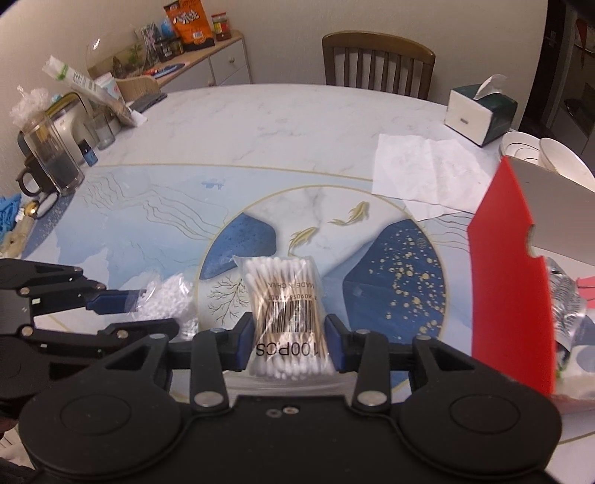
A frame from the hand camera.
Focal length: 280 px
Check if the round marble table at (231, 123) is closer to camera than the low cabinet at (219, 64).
yes

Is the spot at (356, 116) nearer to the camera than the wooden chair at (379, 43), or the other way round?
spot at (356, 116)

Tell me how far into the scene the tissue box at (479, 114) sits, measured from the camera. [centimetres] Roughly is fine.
33

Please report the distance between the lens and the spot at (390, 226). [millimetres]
287

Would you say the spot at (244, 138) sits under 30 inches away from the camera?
yes

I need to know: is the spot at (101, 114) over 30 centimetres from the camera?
yes

